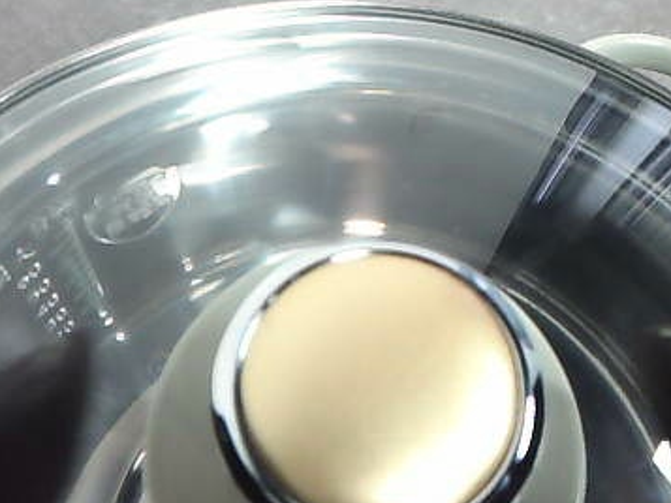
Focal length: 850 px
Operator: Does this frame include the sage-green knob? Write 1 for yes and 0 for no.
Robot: 1
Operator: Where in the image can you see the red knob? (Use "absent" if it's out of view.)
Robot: absent
